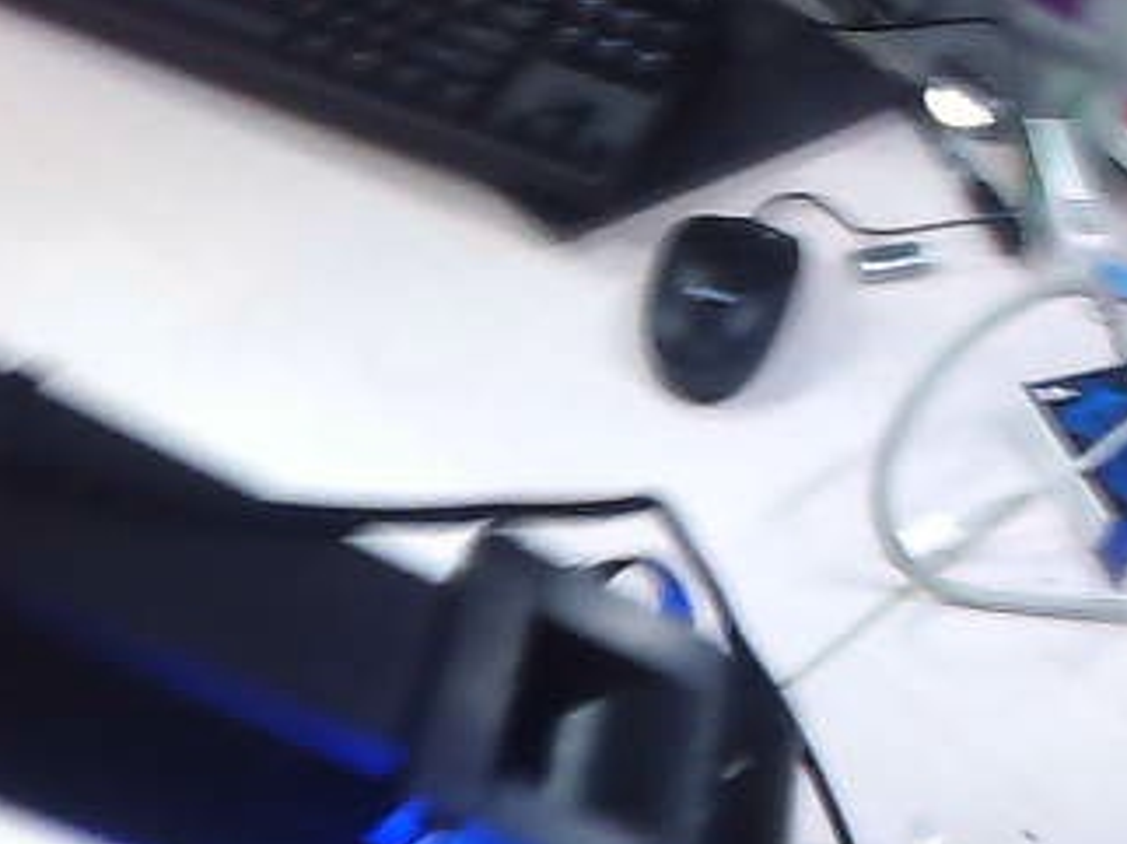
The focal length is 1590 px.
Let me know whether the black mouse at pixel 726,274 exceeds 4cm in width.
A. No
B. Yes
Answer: B
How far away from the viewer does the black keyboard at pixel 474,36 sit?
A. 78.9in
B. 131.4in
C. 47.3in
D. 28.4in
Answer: D
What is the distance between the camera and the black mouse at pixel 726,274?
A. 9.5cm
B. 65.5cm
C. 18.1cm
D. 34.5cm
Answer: B
